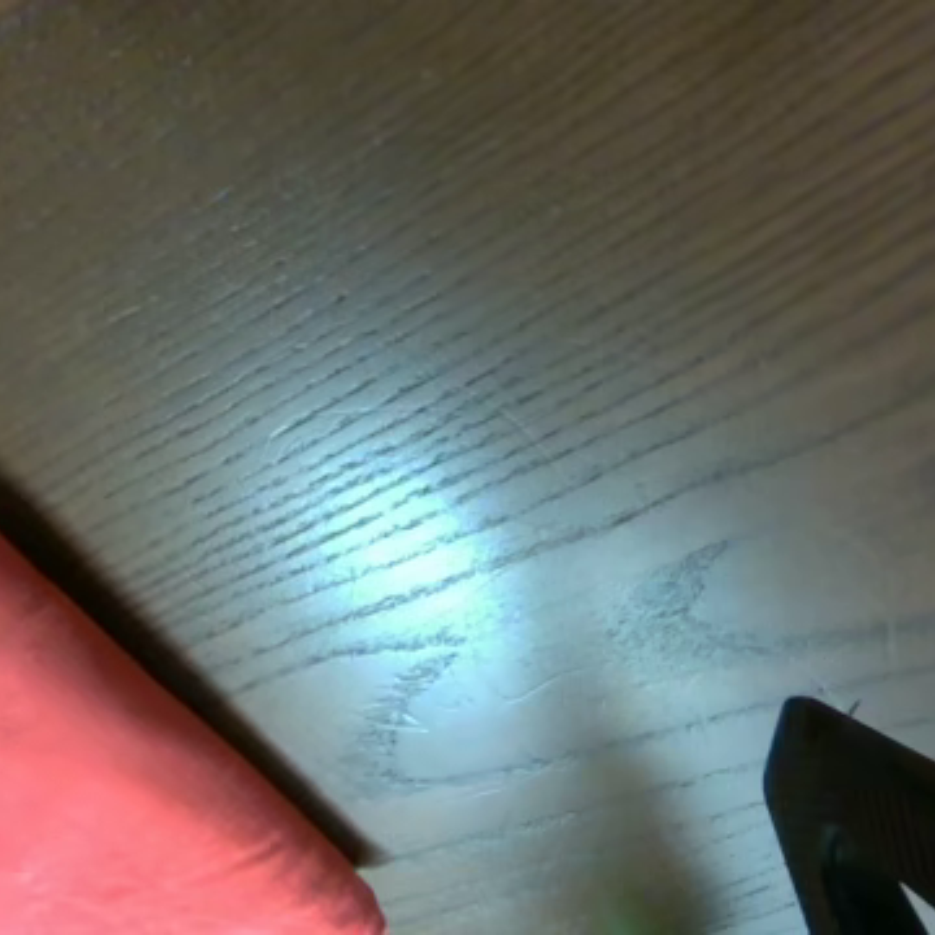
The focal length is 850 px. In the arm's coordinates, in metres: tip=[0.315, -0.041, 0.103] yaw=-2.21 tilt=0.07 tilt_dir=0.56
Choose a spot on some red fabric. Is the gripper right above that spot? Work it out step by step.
Red fabric: pixel (120, 829)
Where the gripper would land: (379, 416)
Error right in the picture ~ -0.077 m
Error up in the picture ~ -0.134 m
Picture right, in the arm's axes = (cos(yaw), sin(yaw)) = (cos(-2.21), sin(-2.21)) = (-0.597, -0.803)
Picture up, in the arm's axes = (-sin(yaw), cos(yaw)) = (0.803, -0.597)
Move = error right * picture right + error up * picture up = -0.077 * (-0.597, -0.803) + (-0.134) * (0.803, -0.597) = (-0.062, 0.142) m
Target = tip + move = (0.315, -0.041) + (-0.062, 0.142) = (0.253, 0.101) m
Length of the move = sqrt((-0.062)**2 + 0.142**2) = 0.155 m
Lined up (within 0.02 m)? 0.155 >= 0.02, so no
